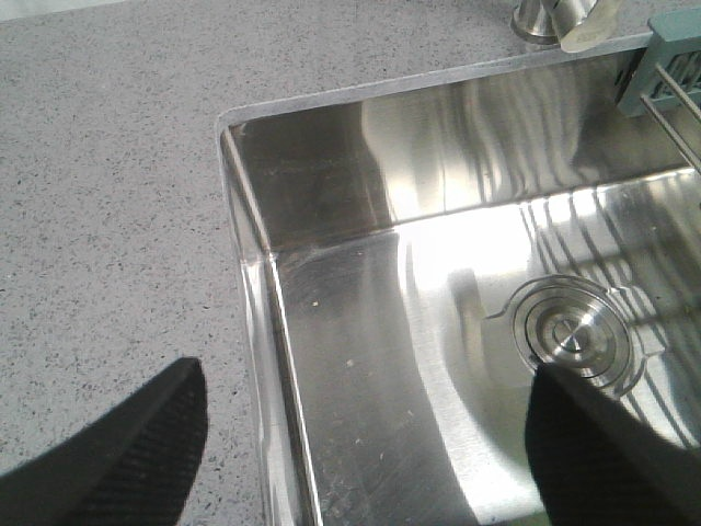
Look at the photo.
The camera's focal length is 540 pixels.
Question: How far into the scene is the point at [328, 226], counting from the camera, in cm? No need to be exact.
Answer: The camera depth at the point at [328, 226] is 58 cm.

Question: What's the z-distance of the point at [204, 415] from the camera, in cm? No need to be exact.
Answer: Measured from the camera, the point at [204, 415] is 11 cm away.

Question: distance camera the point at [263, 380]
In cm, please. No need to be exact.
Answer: In camera coordinates, the point at [263, 380] has a depth of 32 cm.

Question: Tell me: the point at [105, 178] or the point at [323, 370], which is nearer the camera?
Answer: Looking at the point at [105, 178] and the point at [323, 370], what sits nearer the lens is the point at [105, 178].

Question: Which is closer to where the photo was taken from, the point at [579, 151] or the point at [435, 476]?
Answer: In the comparison between the point at [579, 151] and the point at [435, 476], the closer to the camera is the point at [435, 476].

